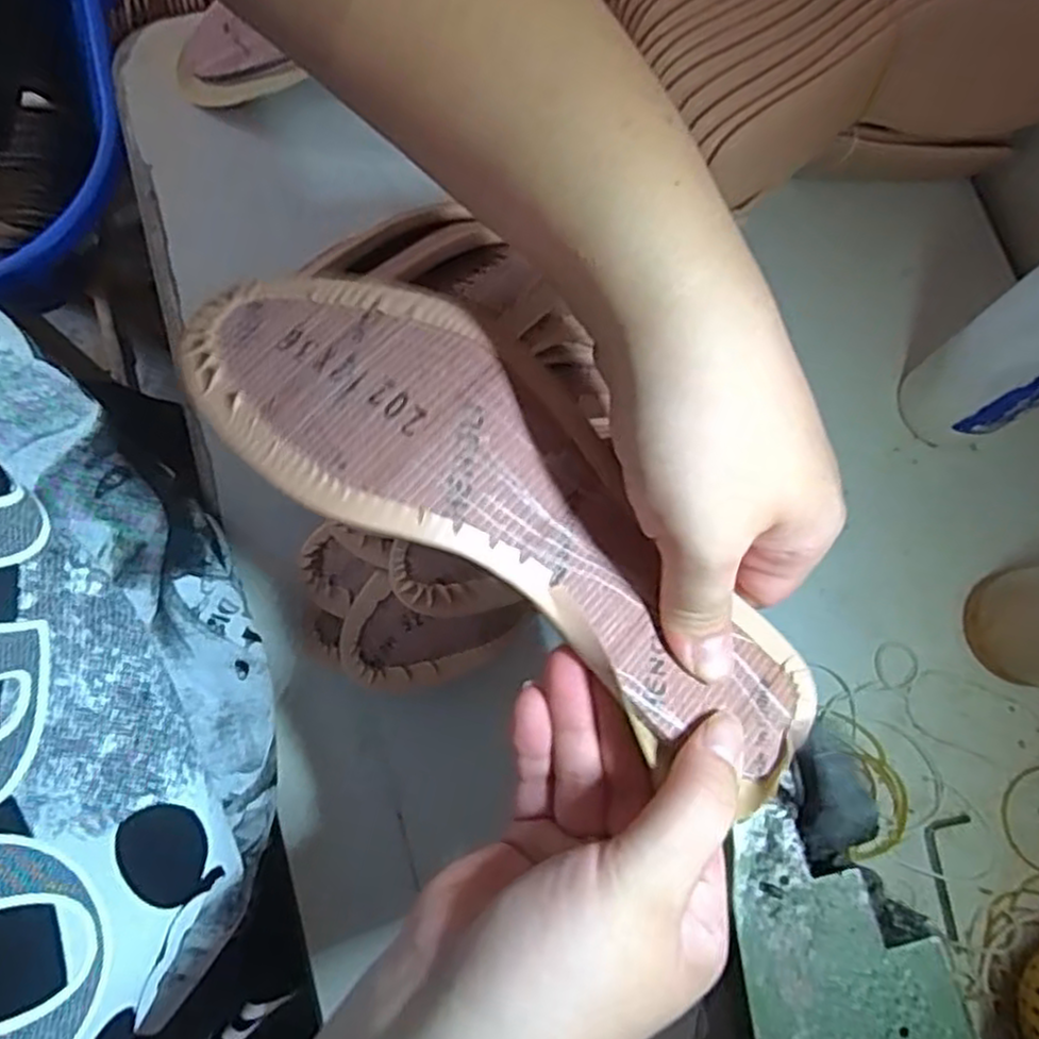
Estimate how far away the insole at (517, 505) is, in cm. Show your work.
Edges: (229, 293), (813, 724)
Real span: about 22.4 cm
Span in the image = sqrt((813 - 229)^2 + (724 - 293)^2) = 726 px
Focal length: about 770 px
Depth = focal length * real span / span in the image = 770 * 22.4 / 726 = 23.8 cm
